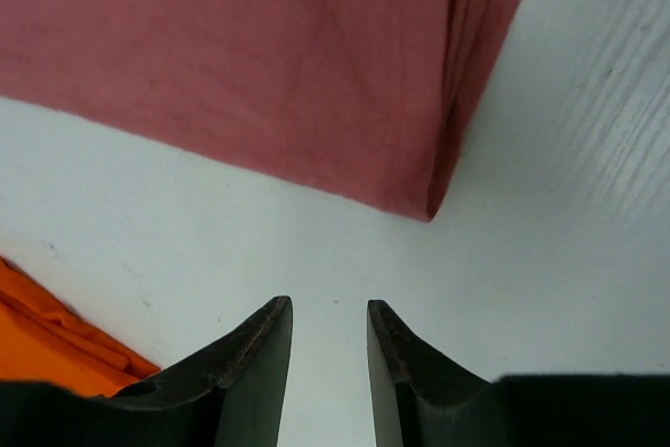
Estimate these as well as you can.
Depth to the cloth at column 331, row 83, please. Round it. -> 19 centimeters
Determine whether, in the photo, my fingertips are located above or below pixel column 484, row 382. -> above
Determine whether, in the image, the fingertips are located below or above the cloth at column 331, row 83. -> below
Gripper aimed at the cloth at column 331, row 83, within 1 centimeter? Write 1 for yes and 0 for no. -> 0
